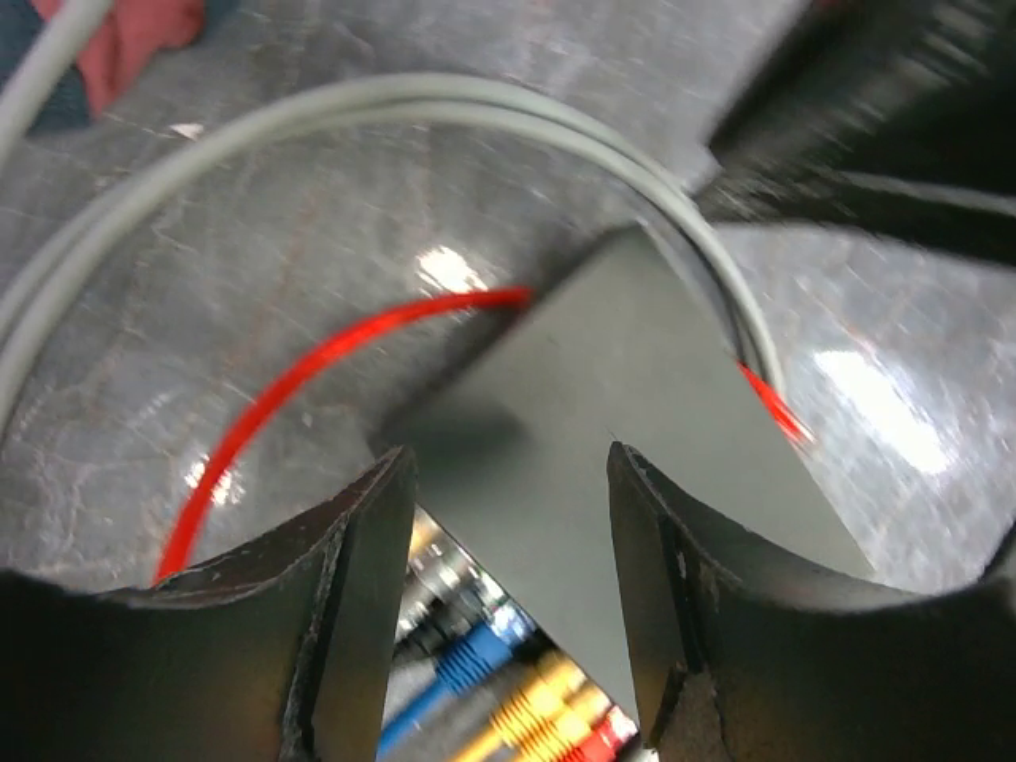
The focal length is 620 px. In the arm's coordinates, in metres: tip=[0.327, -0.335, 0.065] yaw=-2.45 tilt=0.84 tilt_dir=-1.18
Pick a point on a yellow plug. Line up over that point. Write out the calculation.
Yellow plug: at (556, 678)
Going straight down, the gripper lands at: (481, 442)
Offset right in the image ≈ 0.028 m
Offset up in the image ≈ -0.081 m
Image right, in the arm's axes = (cos(yaw), sin(yaw)) = (cos(-2.45), sin(-2.45)) = (-0.770, -0.638)
Image up, in the arm's axes = (-sin(yaw), cos(yaw)) = (0.638, -0.770)
Move = offset right × image right + offset up × image up = 0.028 × (-0.770, -0.638) + (-0.081) × (0.638, -0.770) = (-0.073, 0.045) m
New position = tip + move = (0.327, -0.335) + (-0.073, 0.045) = (0.254, -0.290) m
Distance to move = √((-0.073)² + 0.045²) = 0.086 m
Already lined up (within 0.02 m)? 0.086 ≥ 0.02, so no
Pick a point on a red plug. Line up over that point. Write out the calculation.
Red plug: at (615, 729)
Going straight down, the gripper lands at: (481, 442)
Offset right in the image ≈ 0.050 m
Offset up in the image ≈ -0.105 m
Image right, in the arm's axes = (cos(yaw), sin(yaw)) = (cos(-2.45), sin(-2.45)) = (-0.770, -0.638)
Image up, in the arm's axes = (-sin(yaw), cos(yaw)) = (0.638, -0.770)
Move = offset right × image right + offset up × image up = 0.050 × (-0.770, -0.638) + (-0.105) × (0.638, -0.770) = (-0.105, 0.049) m
New position = tip + move = (0.327, -0.335) + (-0.105, 0.049) = (0.222, -0.286) m
Distance to move = √((-0.105)² + 0.049²) = 0.116 m
Already lined up (within 0.02 m)? 0.116 ≥ 0.02, so no
